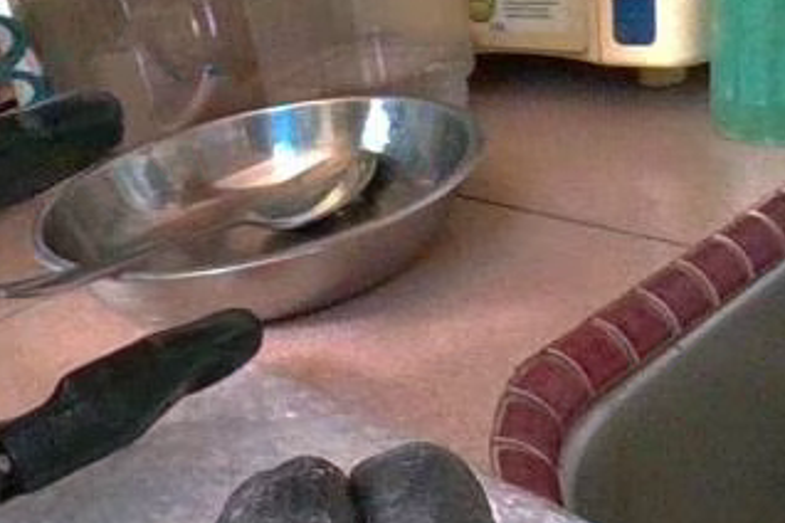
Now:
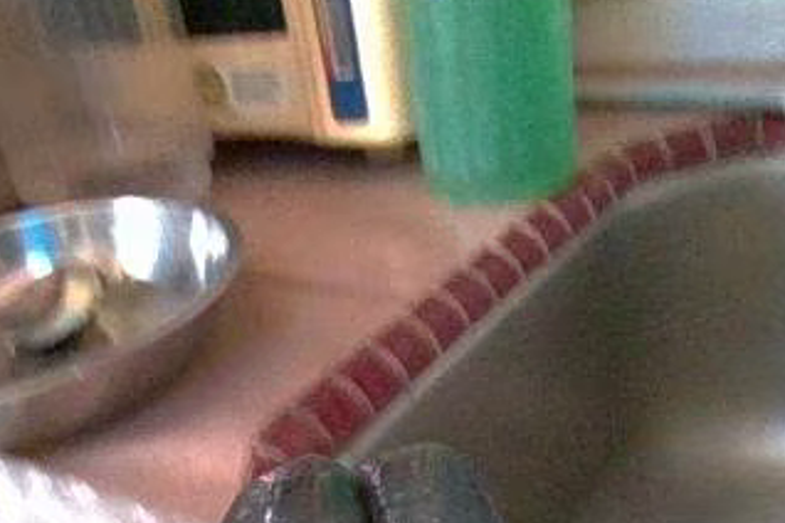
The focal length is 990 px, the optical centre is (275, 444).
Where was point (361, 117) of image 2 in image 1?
[646, 36]
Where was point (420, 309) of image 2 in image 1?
[698, 255]
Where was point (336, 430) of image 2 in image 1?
[595, 376]
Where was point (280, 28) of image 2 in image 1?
out of view
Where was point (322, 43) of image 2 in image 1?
out of view
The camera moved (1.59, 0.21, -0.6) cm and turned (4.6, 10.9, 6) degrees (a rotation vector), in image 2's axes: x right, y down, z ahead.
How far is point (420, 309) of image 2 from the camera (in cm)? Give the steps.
In image 1: (698, 255)
Lens distortion: small
Without the rotation = (698, 255) rotated by (-4.6, -10.9, -6) degrees = (470, 314)
Disparity in x = 470 - 420 = 50 px
Pixels from centre = 470 - 275 = 195 px
Depth = (focal length · move right - pixels from centre · move ahead) / disparity = (990 · 1.59 - 195 · (-0.6)) / 50 = (1574.1 - (-117)) / 50 = 1691.1 / 50 = 33.8 cm
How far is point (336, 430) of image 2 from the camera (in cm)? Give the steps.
In image 1: (595, 376)
Lens distortion: small
Without the rotation = (595, 376) rotated by (-4.6, -10.9, -6) degrees = (392, 435)
Disparity in x = 392 - 336 = 56 px
Pixels from centre = 392 - 275 = 117 px
Depth = (focal length · move right - pixels from centre · move ahead) / disparity = (990 · 1.59 - 117 · (-0.6)) / 56 = (1574.1 - (-70.2)) / 56 = 1644.3 / 56 = 29.4 cm
